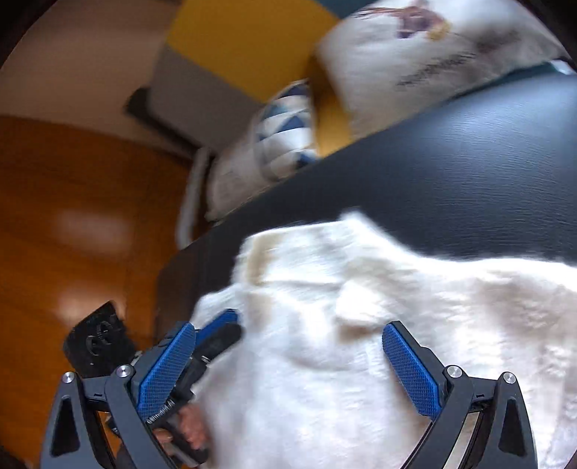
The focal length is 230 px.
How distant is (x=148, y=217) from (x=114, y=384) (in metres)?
1.360

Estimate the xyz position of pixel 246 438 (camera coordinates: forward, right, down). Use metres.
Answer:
(0.140, -0.037, 0.180)

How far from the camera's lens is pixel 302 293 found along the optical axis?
0.500ft

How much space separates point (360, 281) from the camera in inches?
4.75

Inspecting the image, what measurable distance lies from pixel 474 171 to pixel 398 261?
65 mm

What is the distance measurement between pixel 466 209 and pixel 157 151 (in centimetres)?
162.2

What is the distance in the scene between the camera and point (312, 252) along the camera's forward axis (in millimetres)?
156

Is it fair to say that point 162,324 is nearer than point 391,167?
No

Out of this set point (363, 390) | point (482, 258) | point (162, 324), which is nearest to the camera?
point (482, 258)

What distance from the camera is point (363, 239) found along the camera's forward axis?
0.415 feet

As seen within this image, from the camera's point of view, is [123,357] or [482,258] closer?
[482,258]

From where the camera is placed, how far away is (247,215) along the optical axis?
27.8 cm

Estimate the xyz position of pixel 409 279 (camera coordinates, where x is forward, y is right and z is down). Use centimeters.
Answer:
(9.8, 5.9, 2.1)

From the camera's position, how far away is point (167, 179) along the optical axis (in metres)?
1.289

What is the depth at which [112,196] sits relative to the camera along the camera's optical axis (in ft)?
3.389

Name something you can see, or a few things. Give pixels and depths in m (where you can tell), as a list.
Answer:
- blue-triangle cushion (284, 125): 0.502 m
- white printed cushion (437, 51)

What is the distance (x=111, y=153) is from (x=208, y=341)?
5.013 feet

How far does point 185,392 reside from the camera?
11.3cm
